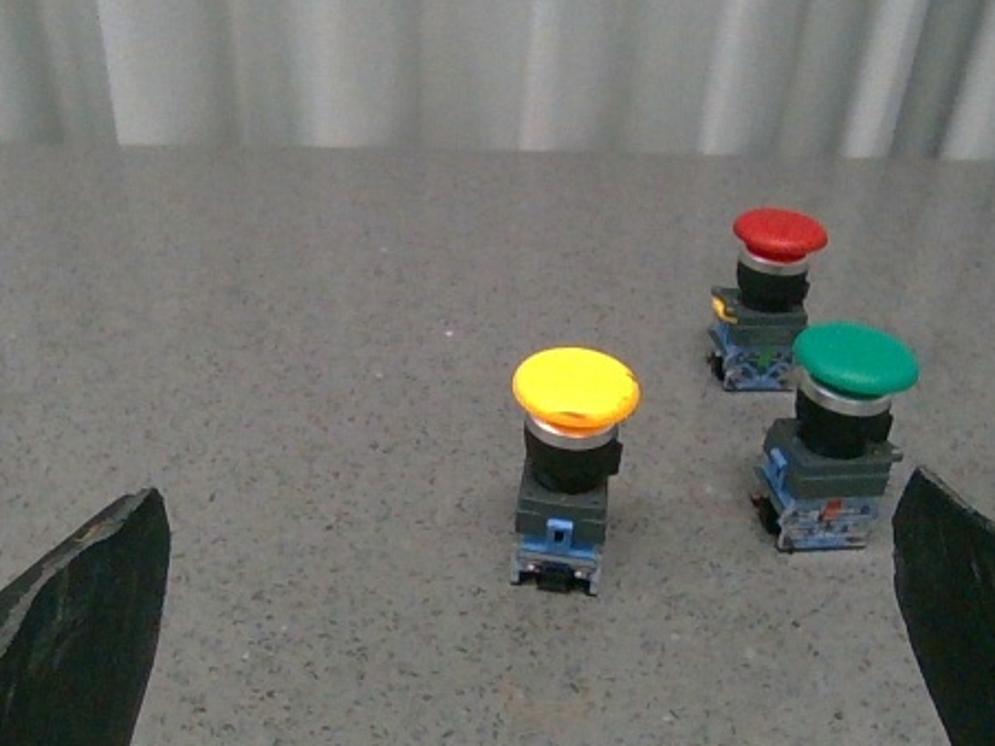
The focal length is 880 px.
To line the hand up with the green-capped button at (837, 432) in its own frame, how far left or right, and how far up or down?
12.1 cm to the right, 10.6 cm down
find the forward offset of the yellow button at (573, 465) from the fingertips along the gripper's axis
approx. 13.0 cm
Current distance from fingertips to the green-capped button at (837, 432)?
approx. 22.0 cm
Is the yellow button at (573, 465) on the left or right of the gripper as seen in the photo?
right
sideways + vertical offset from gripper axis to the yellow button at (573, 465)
3.2 cm to the right, 10.3 cm down
